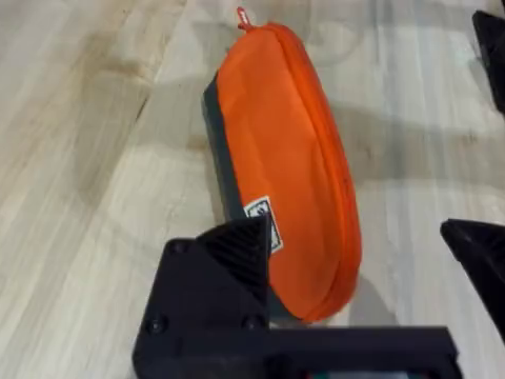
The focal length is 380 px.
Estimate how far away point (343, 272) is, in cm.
21.6
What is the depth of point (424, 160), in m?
0.380
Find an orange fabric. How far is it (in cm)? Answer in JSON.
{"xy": [287, 157], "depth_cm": 24.3}
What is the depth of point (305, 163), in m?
0.231
